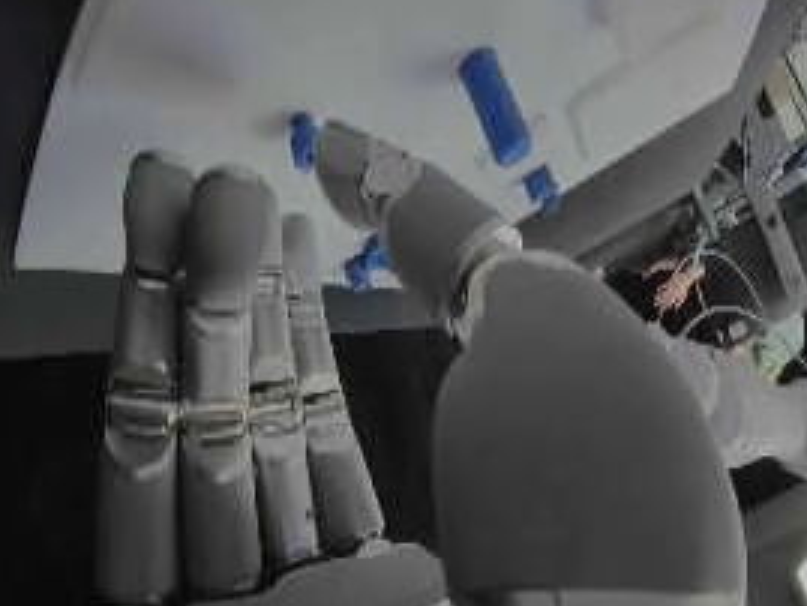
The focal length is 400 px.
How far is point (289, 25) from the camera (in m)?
0.109
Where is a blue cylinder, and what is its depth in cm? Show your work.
Pixel: (484, 79)
Edge pixels: (471, 52), (518, 159)
Apparent span = √((518 - 471)² + (159 - 52)²) = 117 px
True span ≈ 4.0 cm
Distance = focal length · true span / apparent span = 400 · 4.0 / 117 = 13.7 cm
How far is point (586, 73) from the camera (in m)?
0.194
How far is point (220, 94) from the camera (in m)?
0.121
